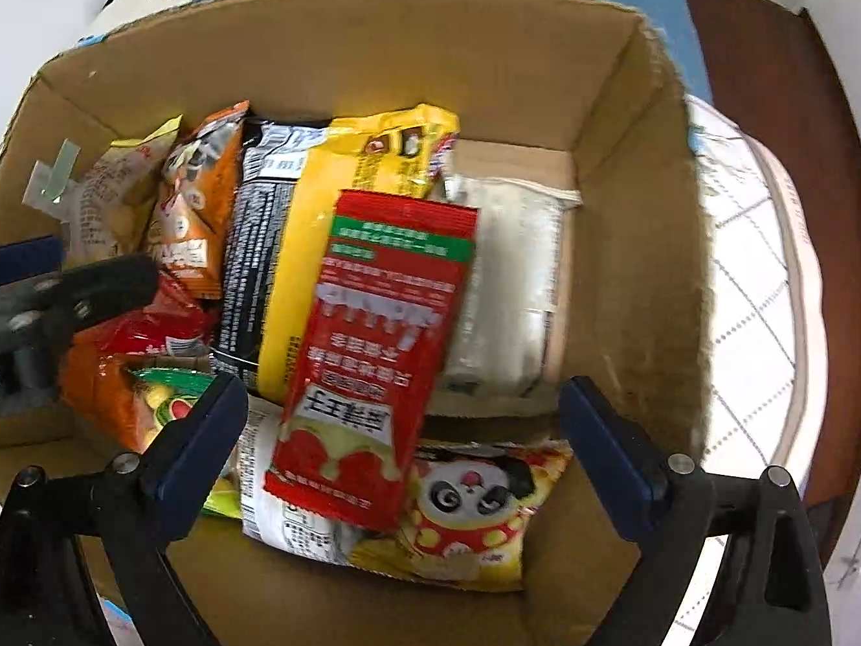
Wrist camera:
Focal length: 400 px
the red sachet at [395, 266] est. width (meters): 0.05
the yellow panda bag at [395, 152] range from camera (meters): 0.18
the red sachet at [395, 266] depth (from camera) (meters): 0.15
Euclidean distance the yellow panda bag at [395, 152] to the orange pack at [201, 170] (meters): 0.11
